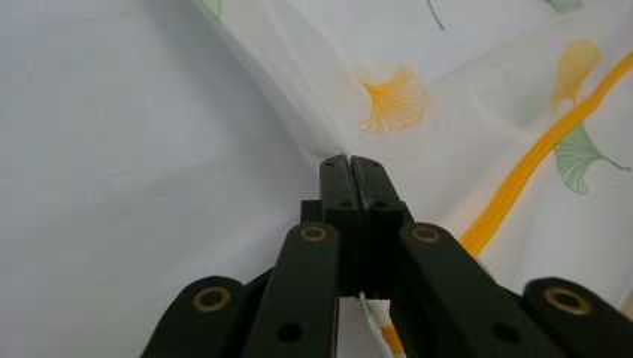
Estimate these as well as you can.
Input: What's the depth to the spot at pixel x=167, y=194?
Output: Approx. 12.3 centimeters.
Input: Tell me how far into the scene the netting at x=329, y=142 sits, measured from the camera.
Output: Approx. 13.7 centimeters.
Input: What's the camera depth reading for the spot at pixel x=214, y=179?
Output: Approx. 13.0 centimeters.
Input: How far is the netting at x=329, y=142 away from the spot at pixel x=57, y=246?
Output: Approx. 10.5 centimeters.
